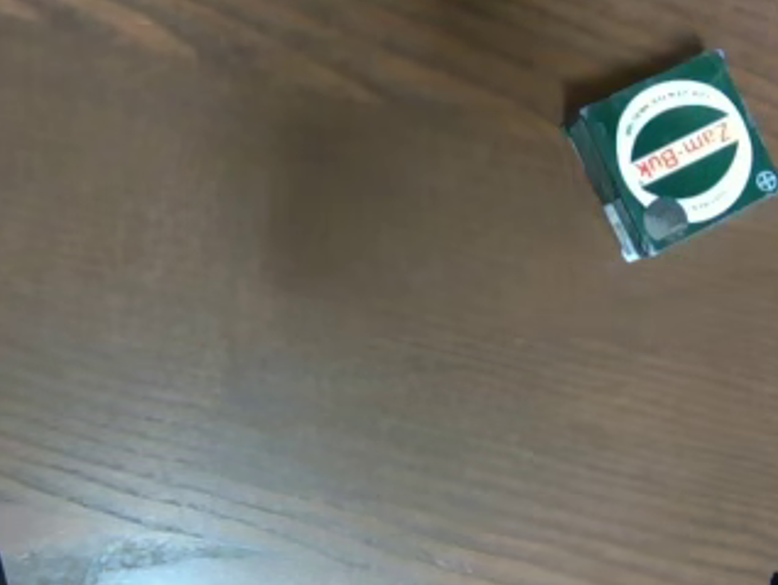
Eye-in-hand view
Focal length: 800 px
Input: Is the green packet at (678, 165) too wide for a 3.7 cm grip? Reply YES or NO.
Output: YES
Input: Say right or left: which way should the green packet at (678, 165) move to be centred horizontally in this photo?
Output: left
